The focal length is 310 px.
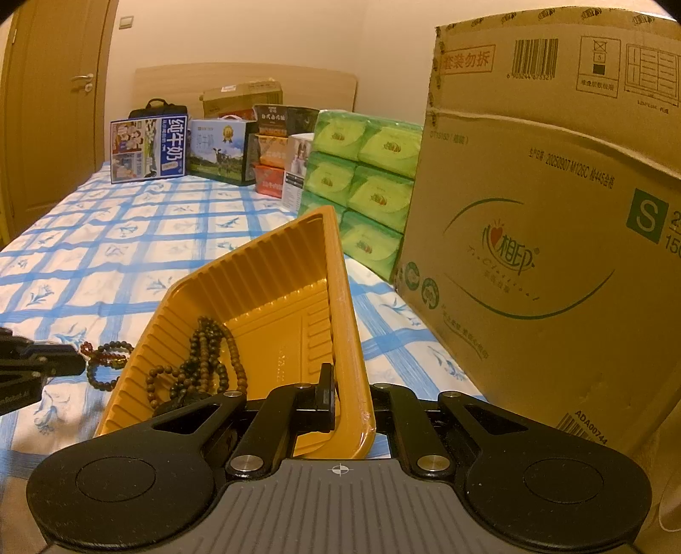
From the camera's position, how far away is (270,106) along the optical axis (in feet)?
2.373

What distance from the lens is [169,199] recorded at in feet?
2.408

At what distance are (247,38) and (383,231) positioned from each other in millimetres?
1709

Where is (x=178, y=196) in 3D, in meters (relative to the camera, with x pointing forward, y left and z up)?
(0.755, 0.439, 0.262)

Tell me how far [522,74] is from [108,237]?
2.299 feet

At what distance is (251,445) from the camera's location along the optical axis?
61mm

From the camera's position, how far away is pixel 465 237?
1.062 feet

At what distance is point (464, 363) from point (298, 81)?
5.954 feet

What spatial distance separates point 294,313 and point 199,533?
272mm

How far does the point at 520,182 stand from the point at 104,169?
4.846 feet

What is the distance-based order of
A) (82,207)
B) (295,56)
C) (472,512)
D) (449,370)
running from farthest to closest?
(295,56) → (82,207) → (449,370) → (472,512)

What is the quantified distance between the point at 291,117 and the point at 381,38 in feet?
4.122

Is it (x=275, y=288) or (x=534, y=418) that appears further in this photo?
(x=275, y=288)

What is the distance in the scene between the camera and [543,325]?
0.233 meters

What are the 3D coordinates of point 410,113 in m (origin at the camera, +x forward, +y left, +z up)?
(1.330, -0.337, 0.867)

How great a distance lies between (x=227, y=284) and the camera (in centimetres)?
33.4

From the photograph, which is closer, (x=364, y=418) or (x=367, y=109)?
(x=364, y=418)

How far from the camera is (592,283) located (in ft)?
0.600

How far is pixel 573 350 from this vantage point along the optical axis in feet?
0.666

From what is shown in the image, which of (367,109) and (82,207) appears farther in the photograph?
(367,109)

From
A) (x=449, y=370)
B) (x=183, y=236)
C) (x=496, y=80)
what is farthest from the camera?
(x=183, y=236)

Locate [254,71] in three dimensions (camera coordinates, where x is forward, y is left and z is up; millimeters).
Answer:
(1422, 480, 1242)

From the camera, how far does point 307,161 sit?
0.597m
